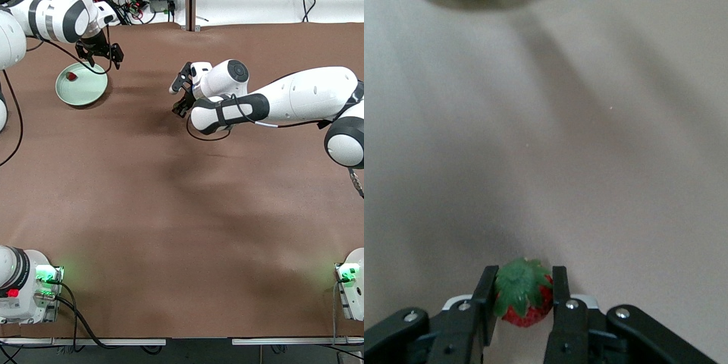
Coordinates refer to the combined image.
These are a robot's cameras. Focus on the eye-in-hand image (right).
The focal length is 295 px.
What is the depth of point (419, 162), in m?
0.212
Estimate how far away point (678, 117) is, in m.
0.227
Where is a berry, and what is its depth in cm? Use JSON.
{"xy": [523, 299], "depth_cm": 12.8}
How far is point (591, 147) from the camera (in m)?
0.216
